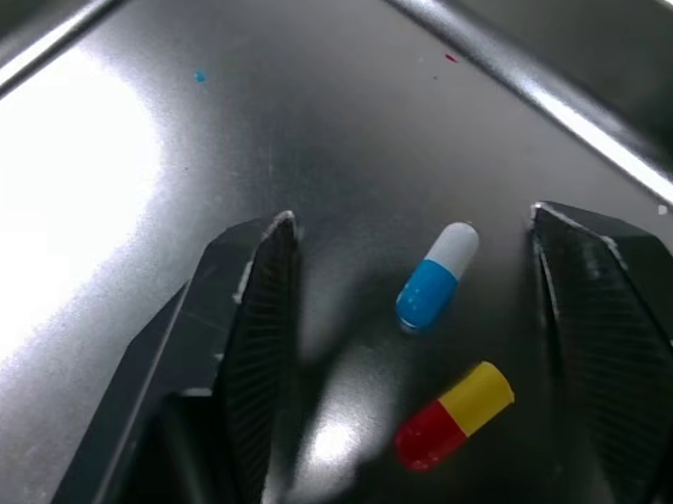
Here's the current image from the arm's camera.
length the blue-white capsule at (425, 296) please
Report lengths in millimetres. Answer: about 23 millimetres
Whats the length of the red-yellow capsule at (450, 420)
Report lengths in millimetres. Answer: about 22 millimetres
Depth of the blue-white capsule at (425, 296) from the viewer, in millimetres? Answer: about 96 millimetres
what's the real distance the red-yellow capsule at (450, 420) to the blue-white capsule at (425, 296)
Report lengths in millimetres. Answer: about 20 millimetres
